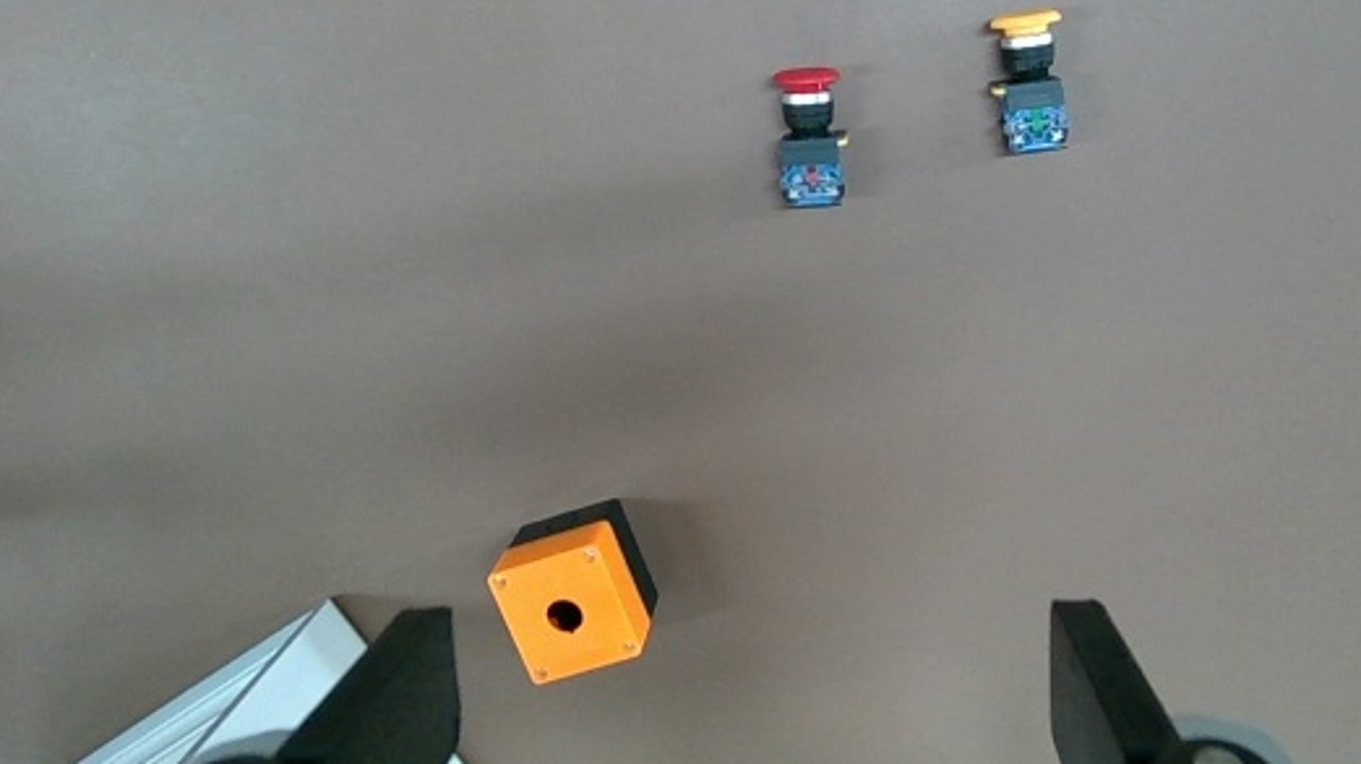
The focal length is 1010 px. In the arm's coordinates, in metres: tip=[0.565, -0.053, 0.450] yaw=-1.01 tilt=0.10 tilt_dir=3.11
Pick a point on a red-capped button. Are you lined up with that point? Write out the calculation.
Red-capped button: pixel (799, 79)
Where the gripper would land: (835, 206)
Error right in the picture ≈ -0.020 m
Error up in the picture ≈ 0.075 m
Picture right, in the arm's axes = (cos(yaw), sin(yaw)) = (cos(-1.01), sin(-1.01)) = (0.532, -0.847)
Picture up, in the arm's axes = (-sin(yaw), cos(yaw)) = (0.847, 0.532)
Move = error right * picture right + error up * picture up = -0.020 * (0.532, -0.847) + 0.075 * (0.847, 0.532) = (0.053, 0.057) m
Goal = tip + move = (0.565, -0.053) + (0.053, 0.057) = (0.618, 0.004) m
Length of the move = sqrt(0.053^2 + 0.057^2) = 0.078 m
Lined up (within 0.02 m)? 0.078 >= 0.02, so no
